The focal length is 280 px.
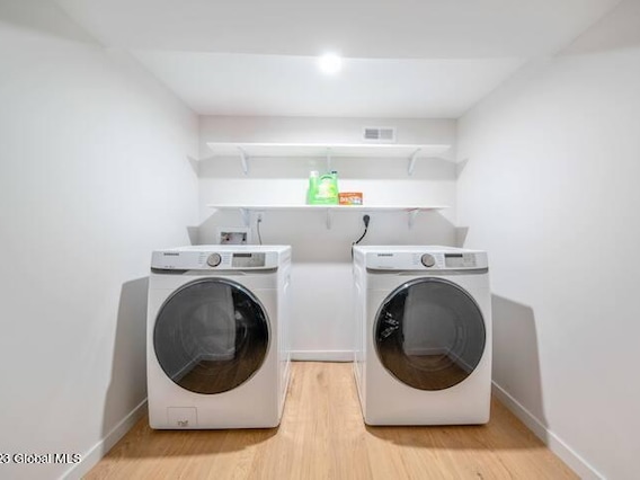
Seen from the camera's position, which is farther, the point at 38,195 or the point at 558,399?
the point at 558,399

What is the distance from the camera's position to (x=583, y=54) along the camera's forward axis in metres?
1.13

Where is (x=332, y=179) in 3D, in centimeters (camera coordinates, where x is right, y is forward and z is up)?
(10, 204, 45)

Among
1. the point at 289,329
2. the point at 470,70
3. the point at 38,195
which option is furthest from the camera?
the point at 289,329

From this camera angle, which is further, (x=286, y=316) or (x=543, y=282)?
(x=286, y=316)

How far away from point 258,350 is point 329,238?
3.62 ft

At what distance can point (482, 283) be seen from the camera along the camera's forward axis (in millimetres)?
1381

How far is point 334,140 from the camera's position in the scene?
87.8 inches

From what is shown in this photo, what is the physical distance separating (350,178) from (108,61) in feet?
5.24

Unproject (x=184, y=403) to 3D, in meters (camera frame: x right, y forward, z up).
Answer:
(-0.68, 1.41, -0.82)

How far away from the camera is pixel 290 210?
225 cm

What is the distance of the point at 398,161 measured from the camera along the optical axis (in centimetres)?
225

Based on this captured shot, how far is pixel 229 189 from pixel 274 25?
137 cm

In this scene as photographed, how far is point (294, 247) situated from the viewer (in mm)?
2256

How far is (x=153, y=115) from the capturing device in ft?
5.53

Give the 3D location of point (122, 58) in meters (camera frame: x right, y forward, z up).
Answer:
(-1.00, 1.43, 0.92)

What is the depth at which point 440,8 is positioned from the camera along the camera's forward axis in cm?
99

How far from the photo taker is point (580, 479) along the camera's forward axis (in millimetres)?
1118

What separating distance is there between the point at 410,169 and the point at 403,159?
4.4 inches

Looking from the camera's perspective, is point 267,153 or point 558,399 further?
point 267,153

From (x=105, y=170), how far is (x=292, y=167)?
1.25 m

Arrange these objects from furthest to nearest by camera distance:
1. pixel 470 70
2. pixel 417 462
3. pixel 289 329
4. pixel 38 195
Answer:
pixel 289 329 > pixel 470 70 > pixel 417 462 > pixel 38 195

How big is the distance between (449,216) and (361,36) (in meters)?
1.59
